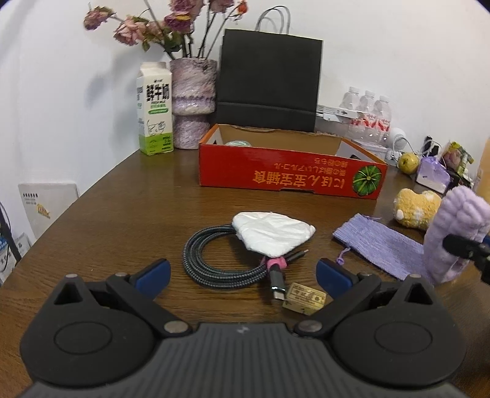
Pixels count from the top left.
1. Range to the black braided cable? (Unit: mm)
184 millimeters
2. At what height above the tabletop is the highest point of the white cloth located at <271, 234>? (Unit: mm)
38 millimeters
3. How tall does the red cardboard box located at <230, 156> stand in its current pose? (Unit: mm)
72 millimeters
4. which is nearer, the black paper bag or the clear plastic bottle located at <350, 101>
The black paper bag
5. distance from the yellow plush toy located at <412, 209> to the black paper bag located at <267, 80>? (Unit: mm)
440 millimeters
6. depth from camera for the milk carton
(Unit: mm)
465 millimeters
